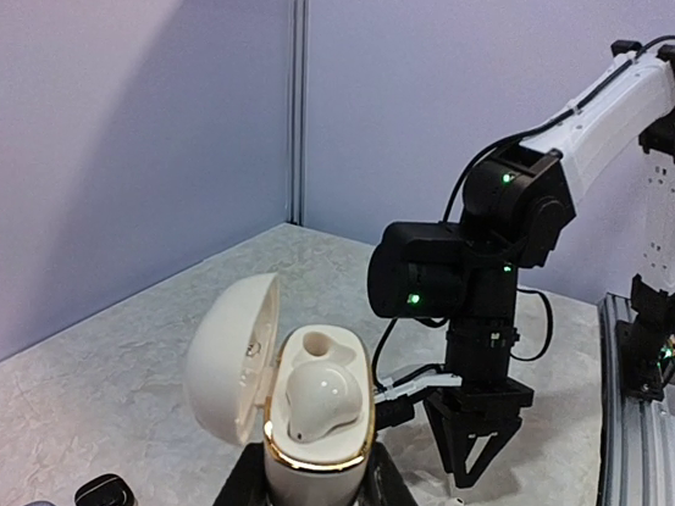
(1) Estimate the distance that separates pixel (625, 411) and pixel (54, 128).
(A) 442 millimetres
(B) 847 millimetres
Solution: B
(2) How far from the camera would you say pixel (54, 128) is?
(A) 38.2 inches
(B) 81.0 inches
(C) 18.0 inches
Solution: C
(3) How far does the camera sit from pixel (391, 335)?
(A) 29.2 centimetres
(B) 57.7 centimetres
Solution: B
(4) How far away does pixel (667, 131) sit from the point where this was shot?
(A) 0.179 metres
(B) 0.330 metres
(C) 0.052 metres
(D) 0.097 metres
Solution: B
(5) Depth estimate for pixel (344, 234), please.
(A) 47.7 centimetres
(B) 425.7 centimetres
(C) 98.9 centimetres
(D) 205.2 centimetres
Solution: C
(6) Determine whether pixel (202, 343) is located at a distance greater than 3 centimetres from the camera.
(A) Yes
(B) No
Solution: A
